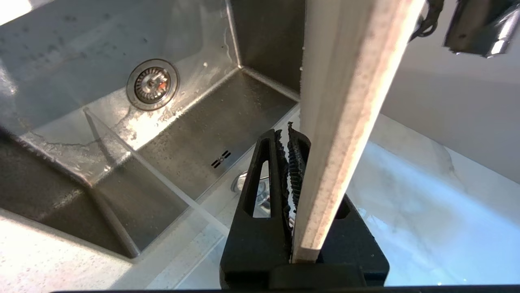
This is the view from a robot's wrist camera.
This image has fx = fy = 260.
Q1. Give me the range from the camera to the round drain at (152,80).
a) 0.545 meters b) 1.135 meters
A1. a

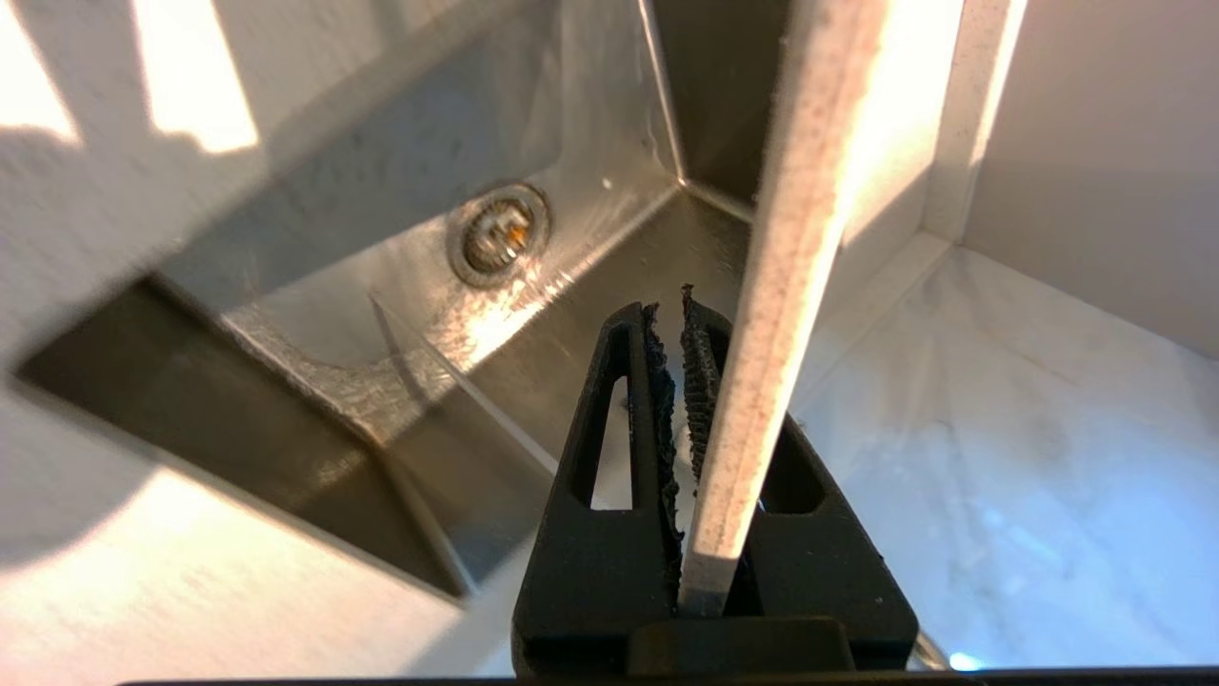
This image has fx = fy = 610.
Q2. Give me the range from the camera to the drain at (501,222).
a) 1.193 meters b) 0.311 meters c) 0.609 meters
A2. c

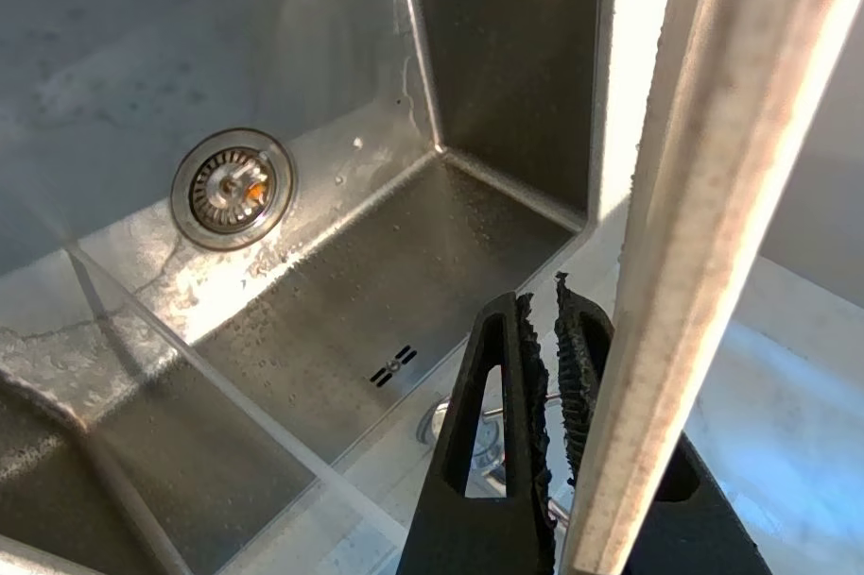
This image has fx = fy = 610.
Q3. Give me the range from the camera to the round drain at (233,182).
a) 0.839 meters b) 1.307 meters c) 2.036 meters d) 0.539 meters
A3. d

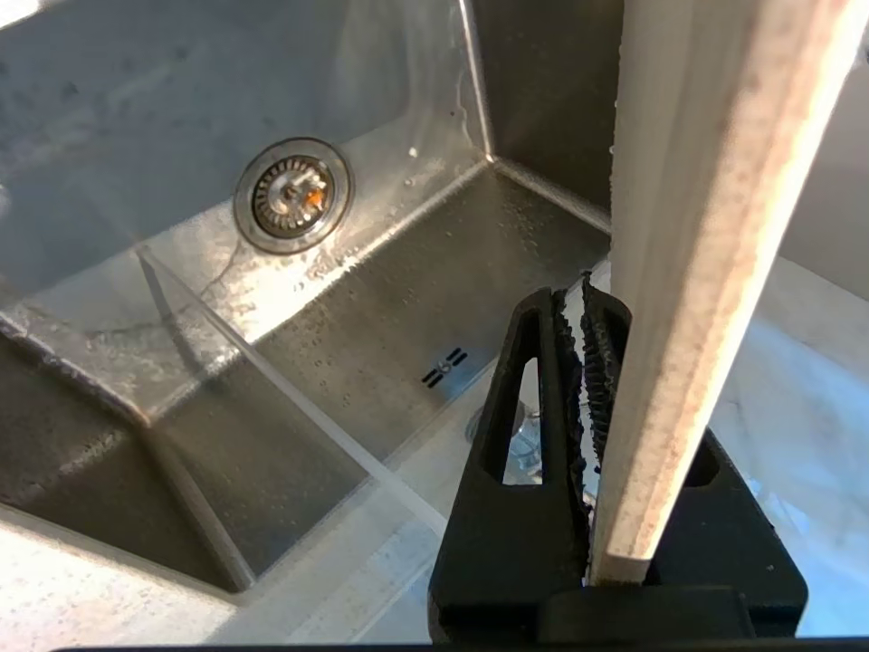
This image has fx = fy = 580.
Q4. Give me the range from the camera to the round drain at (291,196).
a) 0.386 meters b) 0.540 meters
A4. b

